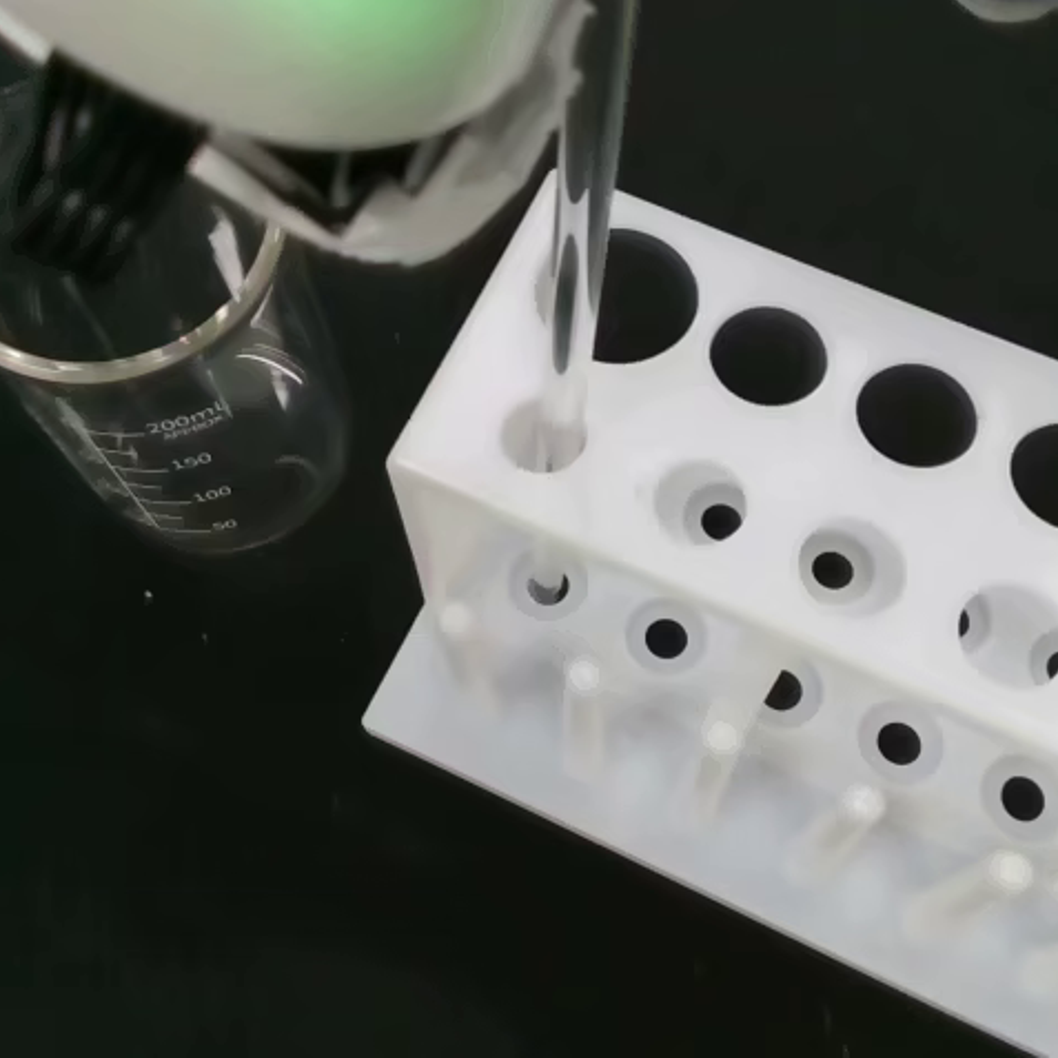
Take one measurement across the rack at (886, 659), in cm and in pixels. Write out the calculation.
Physical size ≈ 13.2 cm
Edges: (761, 922), (989, 332)
Size in the image = sqrt((989 - 761)^2 + (922 - 332)^2) = 633 px
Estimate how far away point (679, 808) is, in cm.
29.8
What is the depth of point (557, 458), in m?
0.24
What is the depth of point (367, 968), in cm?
29.1
